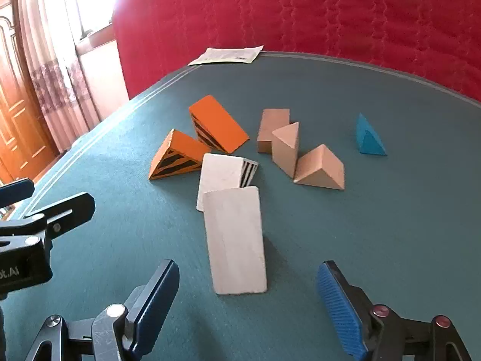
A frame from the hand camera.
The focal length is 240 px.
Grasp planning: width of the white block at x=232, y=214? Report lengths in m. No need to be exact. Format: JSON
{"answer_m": 0.03}
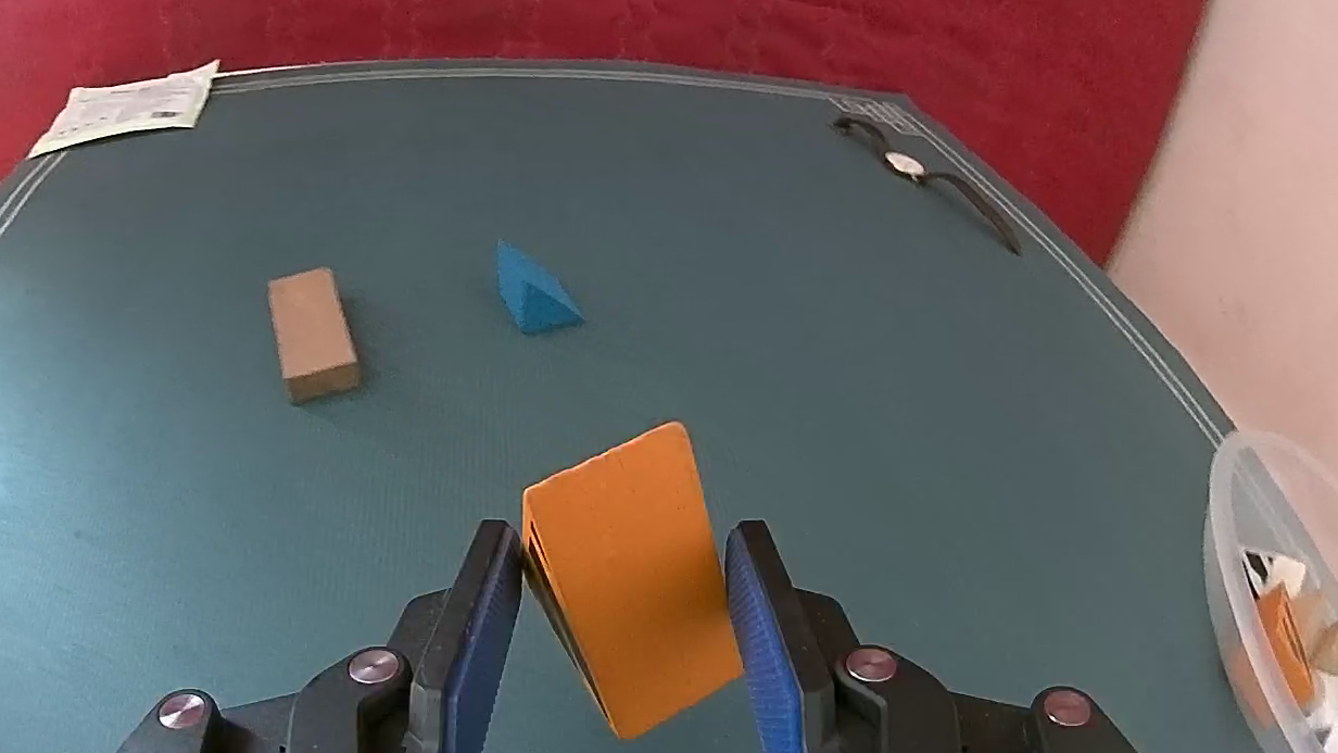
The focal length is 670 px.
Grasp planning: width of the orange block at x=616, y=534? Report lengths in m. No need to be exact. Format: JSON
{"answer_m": 0.03}
